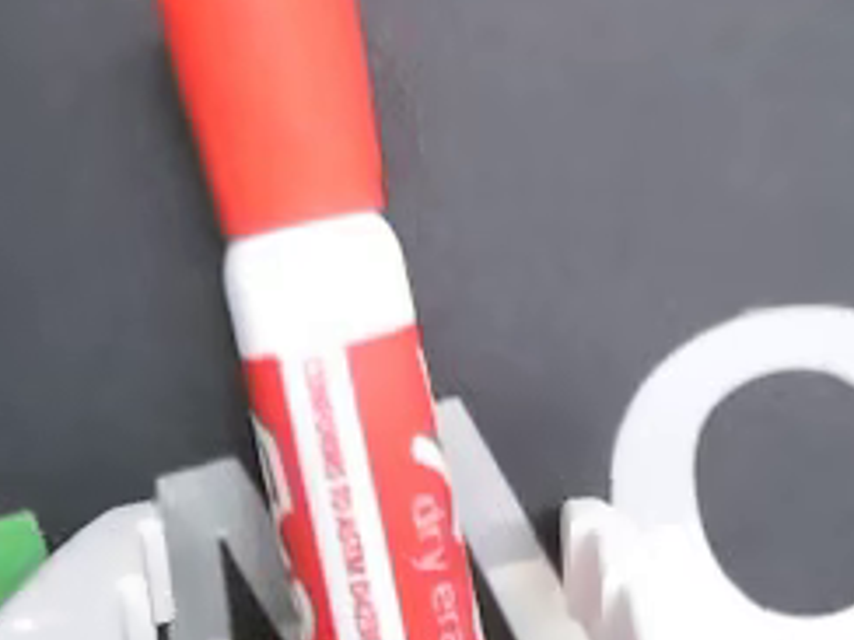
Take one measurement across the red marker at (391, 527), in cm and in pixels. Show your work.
True size ≈ 1.7 cm
Endpoints: (285, 549), (453, 515)
Size in the image = √((453 − 285)² + (549 − 515)²) = 171 px
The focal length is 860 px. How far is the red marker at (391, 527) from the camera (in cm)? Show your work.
Distance from the camera = focal length × true size ÷ size in the image = 860 × 1.7 ÷ 171 = 8.5 cm
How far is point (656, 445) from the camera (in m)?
0.099
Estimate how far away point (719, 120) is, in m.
0.096
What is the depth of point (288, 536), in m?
0.086
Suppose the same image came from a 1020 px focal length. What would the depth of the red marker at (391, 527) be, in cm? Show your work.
Distance from the camera = focal length × true size ÷ size in the image = 1020 × 1.7 ÷ 171 = 10.1 cm
